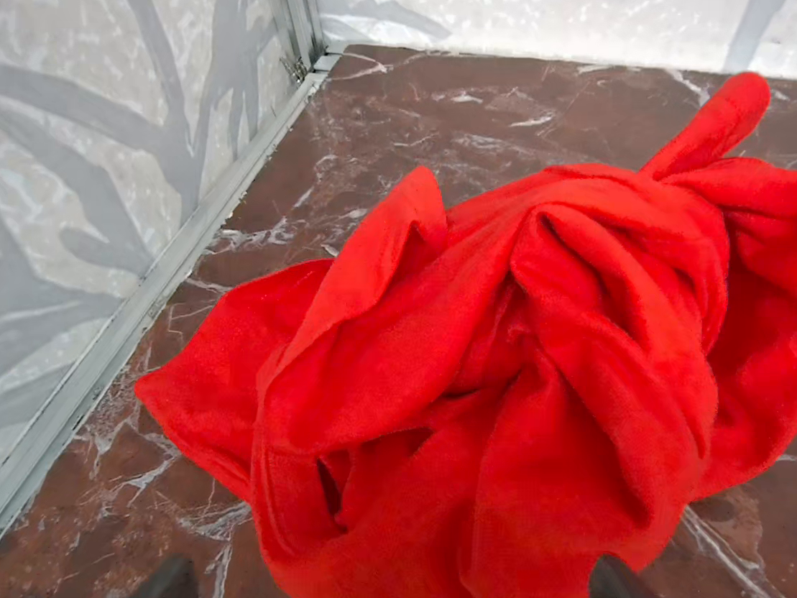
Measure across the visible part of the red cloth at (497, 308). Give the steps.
Real size ≈ 15.1 cm
Edge pixels: (409, 174), (657, 553)
Size in the image = √((657 − 409)² + (553 − 174)²) = 453 px
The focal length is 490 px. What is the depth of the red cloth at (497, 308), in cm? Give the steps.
Distance from the camera = focal length × real size / size in the image = 490 × 15.1 / 453 = 16.3 cm
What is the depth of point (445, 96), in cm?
39.2
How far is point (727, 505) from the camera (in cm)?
20.3
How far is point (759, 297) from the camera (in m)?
0.204
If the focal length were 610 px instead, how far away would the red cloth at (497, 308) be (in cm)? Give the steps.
Distance from the camera = focal length × real size / size in the image = 610 × 15.1 / 453 = 20.3 cm
